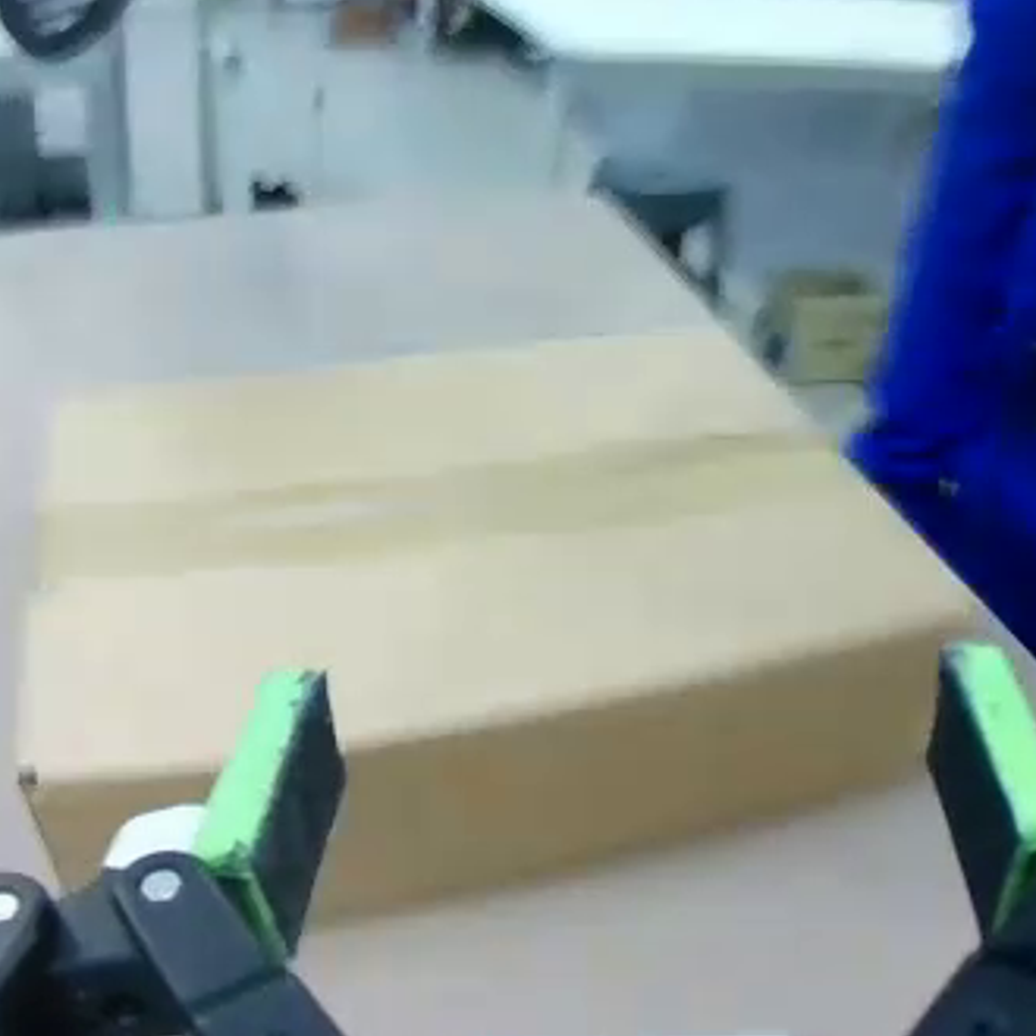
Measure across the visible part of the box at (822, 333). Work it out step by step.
True size ~ 26.5 cm
Opposite edges: (822, 271), (822, 381)
Size in pixels = 381 - 271 = 110 px
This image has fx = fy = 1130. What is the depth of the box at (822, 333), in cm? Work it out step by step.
Depth = focal length * true size / size in pixels = 1130 * 26.5 / 110 = 272.2 cm
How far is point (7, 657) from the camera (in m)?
0.478
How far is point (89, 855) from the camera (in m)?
0.324
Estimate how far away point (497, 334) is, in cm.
80.5
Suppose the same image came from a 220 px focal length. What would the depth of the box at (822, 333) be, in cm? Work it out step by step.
Depth = focal length * true size / size in pixels = 220 * 26.5 / 110 = 53.0 cm
